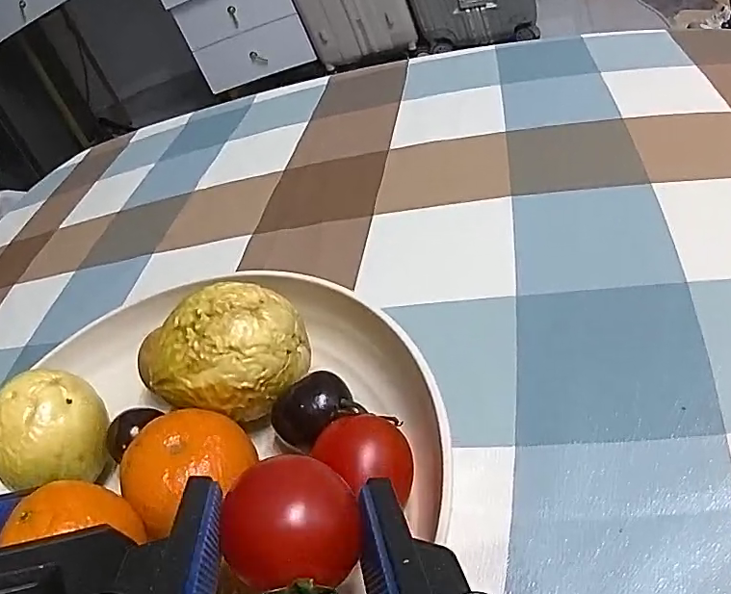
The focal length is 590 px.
1. How far off is the spot at (477, 405) from the tomato at pixel (292, 522), in m?
Roughly 0.092 m in a straight line.
2. Can you tell me whether the tomato at pixel (292, 522) or the spot at (691, 430) is closer to the camera?
Closer: the tomato at pixel (292, 522)
3. How far away does the spot at (481, 361) sit from the point where this was shot, in m?
It's 0.196 m away.
4. Which one is less deep in the scene, the spot at (641, 16) or the spot at (477, 405)?
I'd say the spot at (477, 405).
5. Estimate depth: the spot at (478, 79). Report lengths in m.
About 0.367 m.
6. distance from the spot at (478, 79) to the spot at (691, 430), in m?
Around 0.281 m.
